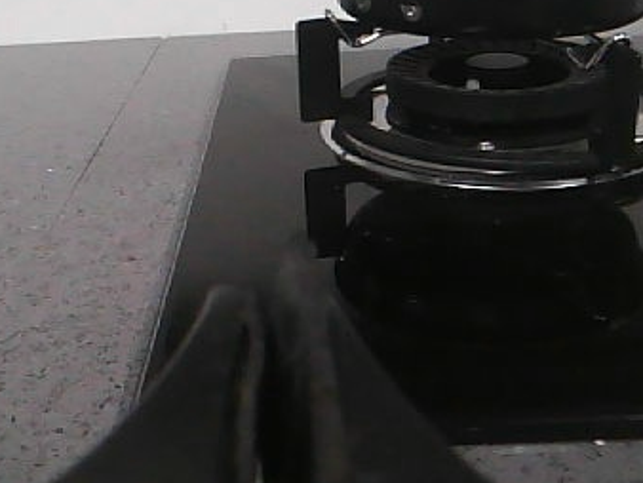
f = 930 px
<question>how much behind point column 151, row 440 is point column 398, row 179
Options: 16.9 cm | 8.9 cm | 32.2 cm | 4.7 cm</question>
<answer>32.2 cm</answer>
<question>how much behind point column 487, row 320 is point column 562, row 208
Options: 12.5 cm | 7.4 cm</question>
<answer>7.4 cm</answer>
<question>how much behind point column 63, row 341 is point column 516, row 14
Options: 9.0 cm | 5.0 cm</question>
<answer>5.0 cm</answer>
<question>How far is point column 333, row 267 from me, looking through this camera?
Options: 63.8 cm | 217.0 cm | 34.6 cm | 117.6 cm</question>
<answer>34.6 cm</answer>
